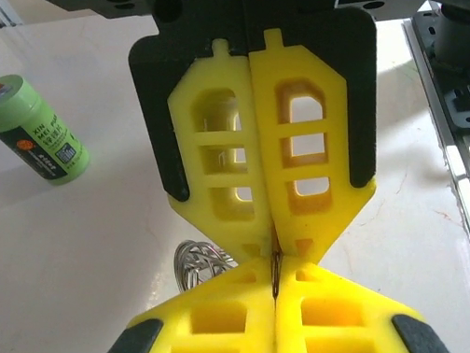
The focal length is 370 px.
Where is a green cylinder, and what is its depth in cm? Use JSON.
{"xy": [31, 129], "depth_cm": 32.5}
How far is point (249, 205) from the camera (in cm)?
9.3
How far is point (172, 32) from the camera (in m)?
0.077
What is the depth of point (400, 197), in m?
0.302
